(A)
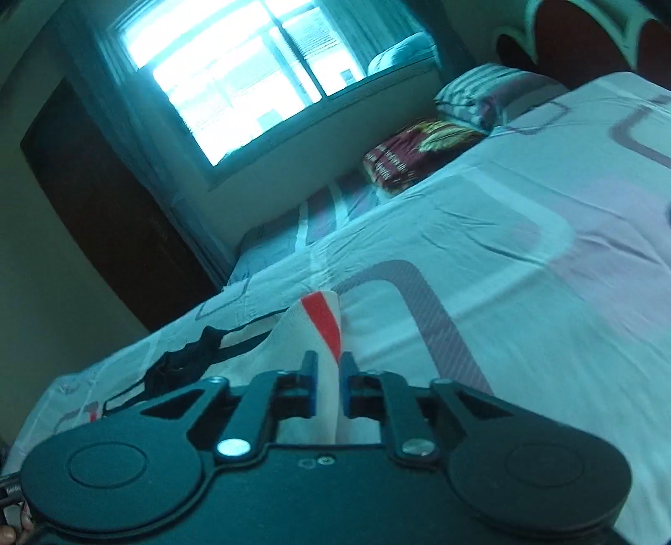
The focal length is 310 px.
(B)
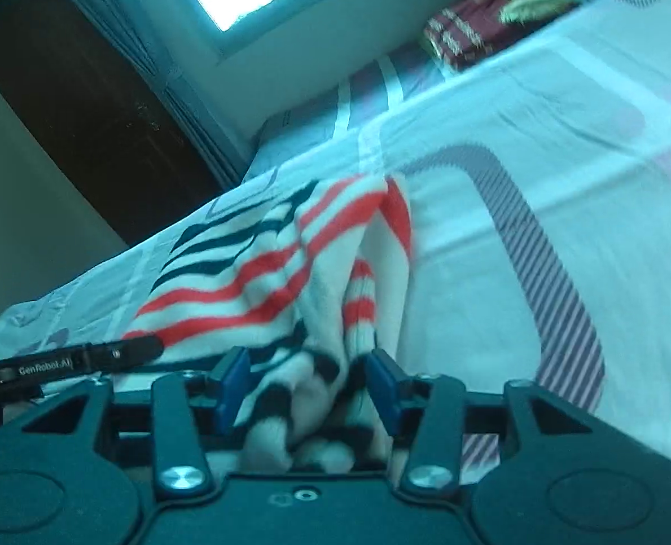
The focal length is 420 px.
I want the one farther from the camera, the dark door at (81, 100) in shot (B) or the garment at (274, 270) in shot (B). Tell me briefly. Looks like the dark door.
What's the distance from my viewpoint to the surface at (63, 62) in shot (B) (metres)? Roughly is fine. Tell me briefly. Around 1.6 m.
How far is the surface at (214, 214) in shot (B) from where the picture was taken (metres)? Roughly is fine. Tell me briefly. Roughly 0.5 m.
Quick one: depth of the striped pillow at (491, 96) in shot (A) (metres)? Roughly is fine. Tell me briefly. Estimated at 1.0 m.
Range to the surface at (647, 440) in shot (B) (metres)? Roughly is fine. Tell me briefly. About 0.1 m from the camera.
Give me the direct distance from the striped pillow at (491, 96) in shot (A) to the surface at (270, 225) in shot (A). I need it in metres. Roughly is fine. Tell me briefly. Roughly 1.4 m in a straight line.
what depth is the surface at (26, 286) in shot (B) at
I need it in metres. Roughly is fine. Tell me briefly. 1.7 m or so.
